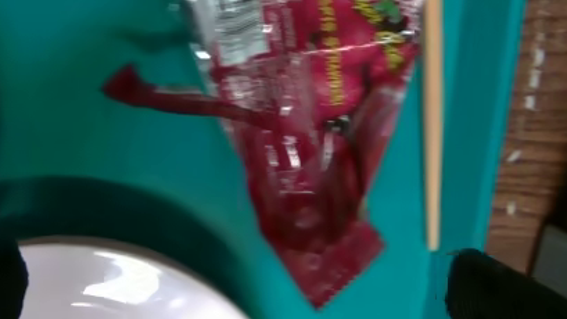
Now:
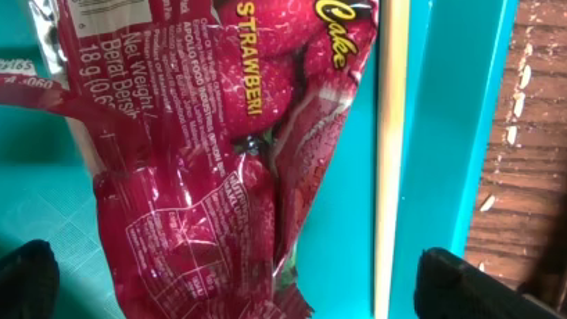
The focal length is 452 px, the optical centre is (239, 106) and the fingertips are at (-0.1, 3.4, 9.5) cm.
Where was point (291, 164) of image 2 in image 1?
[364, 137]
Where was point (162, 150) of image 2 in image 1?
[277, 133]
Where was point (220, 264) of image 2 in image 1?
[320, 206]
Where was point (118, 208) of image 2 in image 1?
[254, 173]
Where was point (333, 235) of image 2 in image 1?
[393, 179]
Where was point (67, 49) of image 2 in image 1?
[216, 74]
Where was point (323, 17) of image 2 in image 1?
[381, 42]
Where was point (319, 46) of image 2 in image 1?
[379, 60]
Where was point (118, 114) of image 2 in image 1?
[250, 113]
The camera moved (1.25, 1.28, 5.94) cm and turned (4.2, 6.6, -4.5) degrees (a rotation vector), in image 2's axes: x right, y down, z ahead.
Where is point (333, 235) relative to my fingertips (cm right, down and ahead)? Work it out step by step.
Match in image 1: (393, 179)
Lens distortion: small, but the parallax is too slight for a reliable depth
Depth by eye: about 14.2 cm
Right of the camera = (x - centre x) * depth / focal length = (333 - 239) * 14.2 / 452 = 3.0 cm
Down from the camera = (y - centre y) * depth / focal length = (235 - 106) * 14.2 / 452 = 4.1 cm
From the fingertips = (right, down, depth) - fingertips = (3.0, 4.1, 14.2) - (-0.1, 3.4, 9.5) = (3.1, 0.7, 4.7) cm
Would closing now pinch that exact spot? no
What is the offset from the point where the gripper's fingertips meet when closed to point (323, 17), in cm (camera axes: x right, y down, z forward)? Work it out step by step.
Match in image 1: (381, 42)
Lens distortion: small
With the camera's turn undone = (381, 42) rotated by (-4.2, -6.6, 4.5) degrees = (328, 86)
Disparity in y = 86 - 17 = 69 px
Pixels from centre = 86 - 106 = -20 px
Depth = (focal length * move down - pixels from centre * move ahead) / disparity = (452 * 1.28 - (-20) * 5.94) / 69 = (578.56 - (-118.8)) / 69 = 697.36 / 69 = 10.1 cm
Right of the camera = (x - centre x) * depth / focal length = (323 - 239) * 10.1 / 452 = 1.9 cm
Down from the camera = (y - centre y) * depth / focal length = (17 - 106) * 10.1 / 452 = -2.0 cm
From the fingertips = (right, down, depth) - fingertips = (1.9, -2.0, 10.1) - (-0.1, 3.4, 9.5) = (2.0, -5.4, 0.6) cm
Would closing now pinch that exact spot? no
